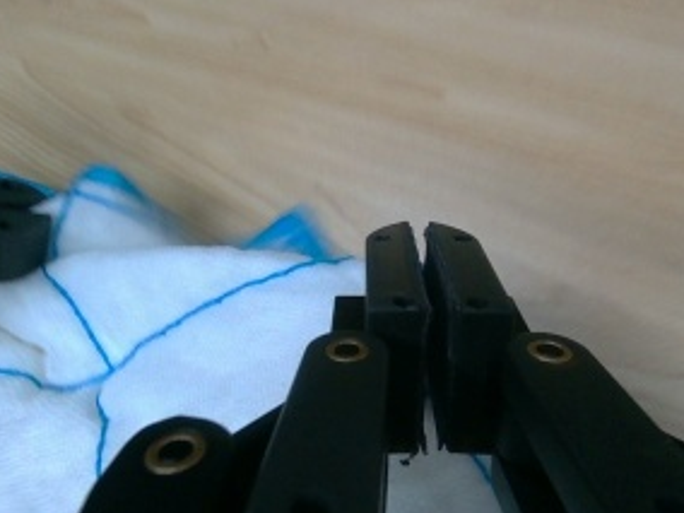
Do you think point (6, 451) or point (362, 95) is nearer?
point (6, 451)

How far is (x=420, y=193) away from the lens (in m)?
0.188

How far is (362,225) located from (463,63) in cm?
8.3

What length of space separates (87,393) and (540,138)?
0.582ft

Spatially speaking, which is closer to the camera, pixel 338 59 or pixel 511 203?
pixel 511 203

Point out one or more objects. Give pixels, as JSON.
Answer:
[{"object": "cloth", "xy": [155, 355]}]

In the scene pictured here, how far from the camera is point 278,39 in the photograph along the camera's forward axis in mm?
249

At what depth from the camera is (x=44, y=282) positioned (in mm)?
175

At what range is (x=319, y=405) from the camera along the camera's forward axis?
0.063m

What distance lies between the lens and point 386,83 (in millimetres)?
217

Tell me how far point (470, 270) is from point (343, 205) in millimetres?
111

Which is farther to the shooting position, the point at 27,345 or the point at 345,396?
the point at 27,345

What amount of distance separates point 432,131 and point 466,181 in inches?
1.09

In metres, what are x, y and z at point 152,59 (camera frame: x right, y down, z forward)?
(-0.096, -0.101, 0.269)

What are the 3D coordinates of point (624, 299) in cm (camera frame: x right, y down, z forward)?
(8.4, 1.3, 15.2)

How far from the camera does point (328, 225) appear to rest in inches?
7.59

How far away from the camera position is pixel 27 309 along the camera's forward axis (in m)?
0.177

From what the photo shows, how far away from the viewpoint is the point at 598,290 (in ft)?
0.510
